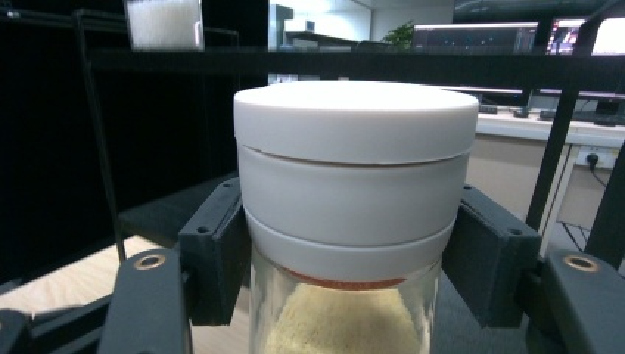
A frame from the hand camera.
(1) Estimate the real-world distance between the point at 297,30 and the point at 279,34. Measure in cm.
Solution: Estimated: 28.4 centimeters.
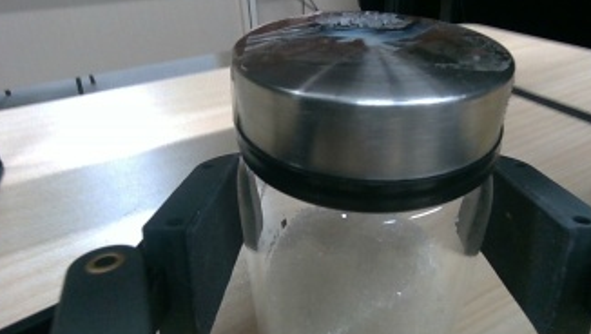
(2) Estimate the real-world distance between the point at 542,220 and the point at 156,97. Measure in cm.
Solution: Estimated: 43.7 centimeters.
